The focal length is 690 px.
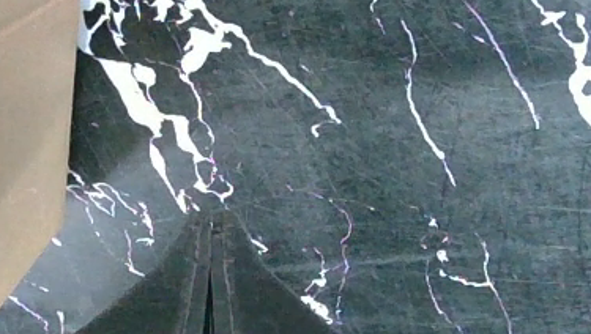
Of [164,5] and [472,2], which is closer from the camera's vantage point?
[472,2]

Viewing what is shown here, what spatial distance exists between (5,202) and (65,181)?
0.05 m

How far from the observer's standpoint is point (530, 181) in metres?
0.20

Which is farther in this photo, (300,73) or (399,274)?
(399,274)

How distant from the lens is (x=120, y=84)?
0.22m

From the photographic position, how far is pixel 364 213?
0.23 m

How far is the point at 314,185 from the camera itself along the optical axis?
0.22 meters

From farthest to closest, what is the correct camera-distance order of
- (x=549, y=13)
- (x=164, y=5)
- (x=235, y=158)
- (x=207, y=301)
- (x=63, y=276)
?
(x=63, y=276)
(x=235, y=158)
(x=164, y=5)
(x=549, y=13)
(x=207, y=301)

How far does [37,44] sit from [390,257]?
0.429 feet

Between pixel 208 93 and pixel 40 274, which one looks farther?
pixel 40 274

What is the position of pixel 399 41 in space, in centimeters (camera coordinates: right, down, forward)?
(2.8, -3.5, 19.1)

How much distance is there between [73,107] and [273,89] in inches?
2.97

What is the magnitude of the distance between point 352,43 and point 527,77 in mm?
47

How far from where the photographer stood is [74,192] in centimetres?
25.5

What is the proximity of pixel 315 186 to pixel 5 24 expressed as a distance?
0.11 meters

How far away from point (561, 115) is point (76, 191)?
16.9cm

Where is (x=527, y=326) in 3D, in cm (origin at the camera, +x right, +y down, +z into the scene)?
(7.4, 5.2, 23.4)

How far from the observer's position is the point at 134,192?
0.811 feet

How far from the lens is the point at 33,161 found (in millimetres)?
209

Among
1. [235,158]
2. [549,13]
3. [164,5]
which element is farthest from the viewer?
[235,158]

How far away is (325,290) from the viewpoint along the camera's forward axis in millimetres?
248

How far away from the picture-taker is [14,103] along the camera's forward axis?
182 mm

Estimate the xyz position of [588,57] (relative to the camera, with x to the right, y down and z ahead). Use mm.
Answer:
(74, -28, 181)
